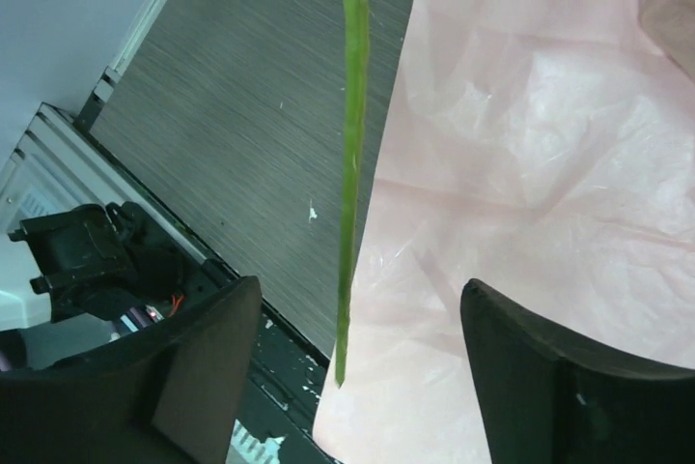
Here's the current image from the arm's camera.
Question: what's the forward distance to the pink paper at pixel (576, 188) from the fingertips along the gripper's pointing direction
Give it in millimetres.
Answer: 161 mm

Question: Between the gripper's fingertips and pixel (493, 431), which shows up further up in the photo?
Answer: the gripper's fingertips

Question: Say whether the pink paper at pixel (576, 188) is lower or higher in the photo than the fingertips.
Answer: higher

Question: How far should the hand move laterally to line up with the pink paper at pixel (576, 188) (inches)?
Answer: 6.8 in to the right

